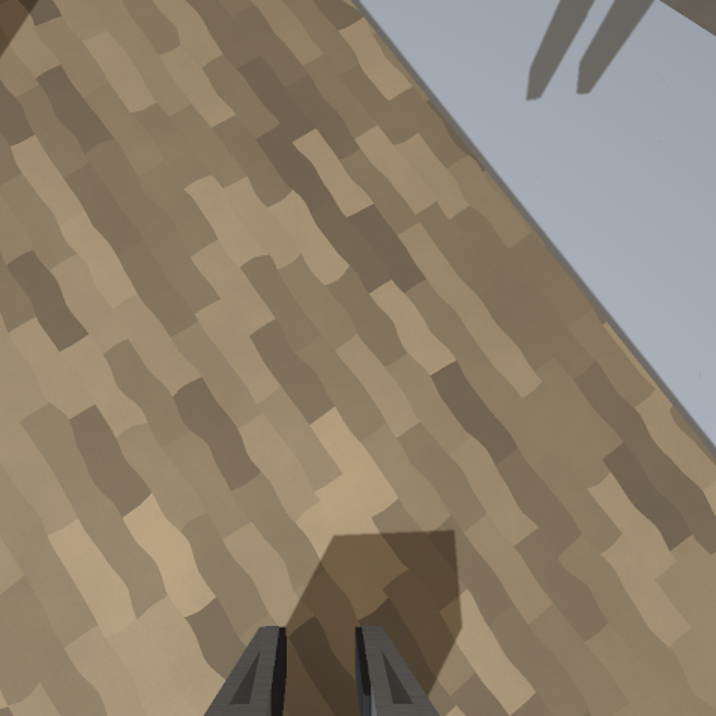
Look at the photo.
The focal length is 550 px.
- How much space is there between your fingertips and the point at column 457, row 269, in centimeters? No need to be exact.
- About 17 centimeters.
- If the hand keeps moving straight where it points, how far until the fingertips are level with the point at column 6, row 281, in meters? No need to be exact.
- About 0.11 meters.
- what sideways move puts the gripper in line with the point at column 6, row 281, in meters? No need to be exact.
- 0.13 meters left.
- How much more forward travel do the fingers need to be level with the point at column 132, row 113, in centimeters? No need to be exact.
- About 13 centimeters.
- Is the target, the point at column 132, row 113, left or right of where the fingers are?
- Left.
